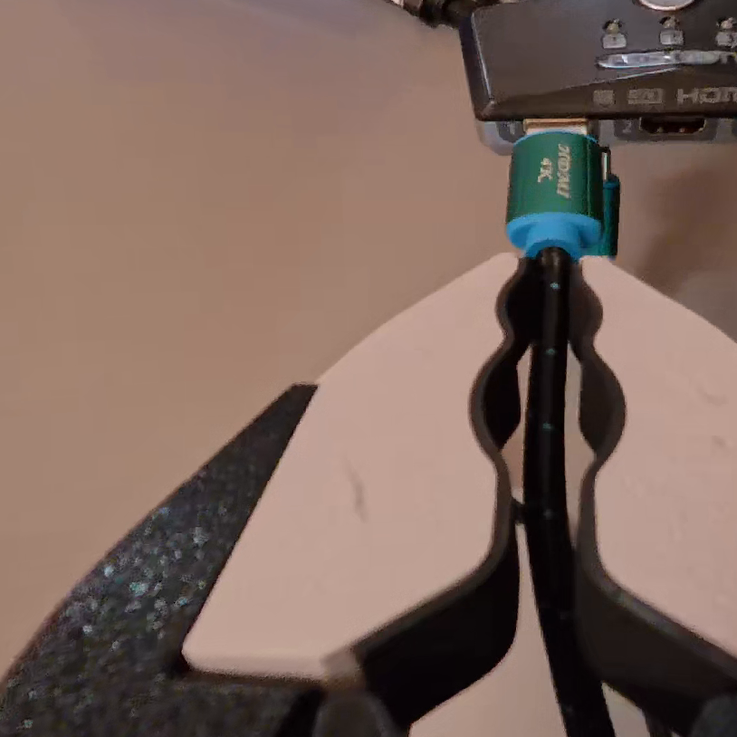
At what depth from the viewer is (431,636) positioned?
0.069m

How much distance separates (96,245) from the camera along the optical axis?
38.2 centimetres

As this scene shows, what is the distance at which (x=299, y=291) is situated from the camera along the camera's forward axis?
33.6 cm

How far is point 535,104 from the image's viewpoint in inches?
6.09

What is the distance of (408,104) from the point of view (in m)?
0.339
